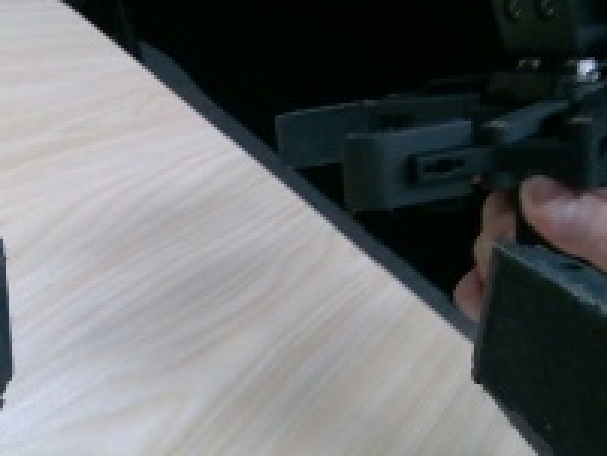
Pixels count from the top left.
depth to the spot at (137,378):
31.3 centimeters
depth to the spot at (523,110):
24.2 centimeters
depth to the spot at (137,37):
160.2 centimeters
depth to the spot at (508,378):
9.9 centimeters
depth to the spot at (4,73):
44.2 centimeters
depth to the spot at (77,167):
40.6 centimeters
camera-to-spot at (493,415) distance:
43.2 centimeters
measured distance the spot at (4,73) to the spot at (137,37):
123.3 centimeters
